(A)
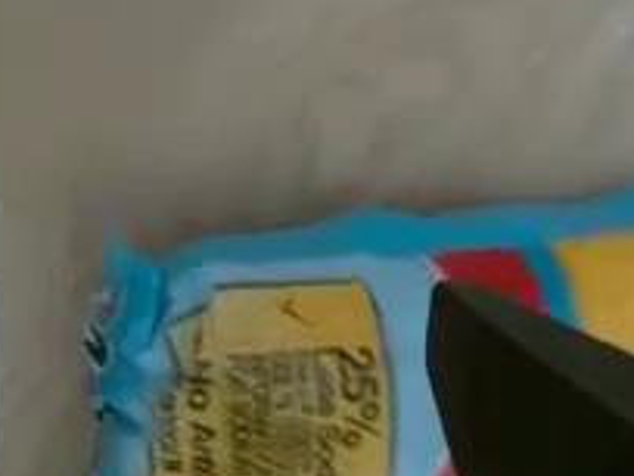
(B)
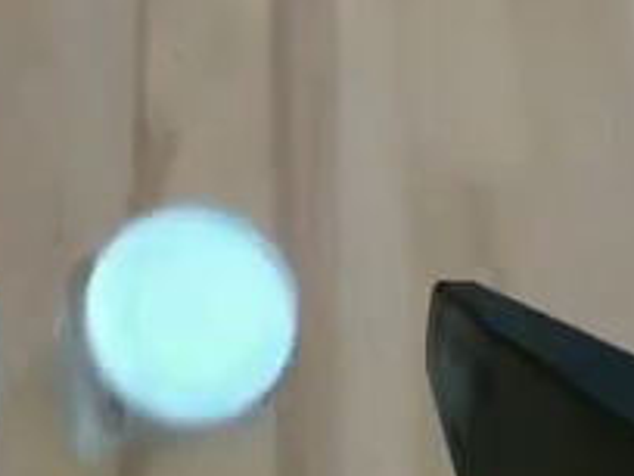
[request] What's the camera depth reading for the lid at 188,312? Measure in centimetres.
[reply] 21.2
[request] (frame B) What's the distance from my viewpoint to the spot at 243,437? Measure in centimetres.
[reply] 31.7
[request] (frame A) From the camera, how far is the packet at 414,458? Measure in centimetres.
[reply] 15.0
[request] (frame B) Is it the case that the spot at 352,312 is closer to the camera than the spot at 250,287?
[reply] no
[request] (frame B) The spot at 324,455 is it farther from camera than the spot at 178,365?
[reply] yes
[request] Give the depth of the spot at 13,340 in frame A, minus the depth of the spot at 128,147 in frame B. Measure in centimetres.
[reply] -17.0
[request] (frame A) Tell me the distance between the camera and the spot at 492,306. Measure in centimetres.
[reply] 10.4
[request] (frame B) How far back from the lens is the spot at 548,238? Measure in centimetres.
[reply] 36.9
